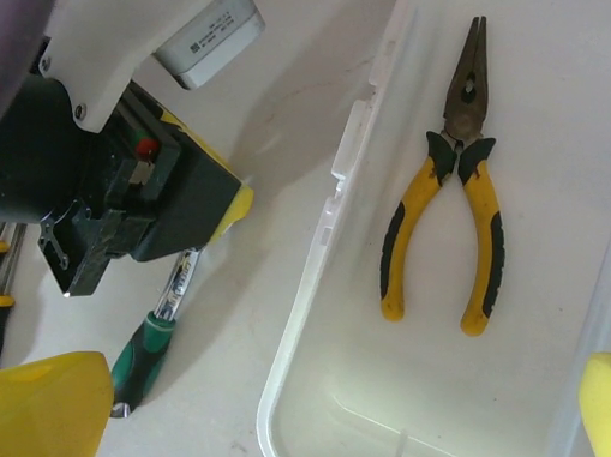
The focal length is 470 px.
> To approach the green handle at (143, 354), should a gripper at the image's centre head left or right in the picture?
left
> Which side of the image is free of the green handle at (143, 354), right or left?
right
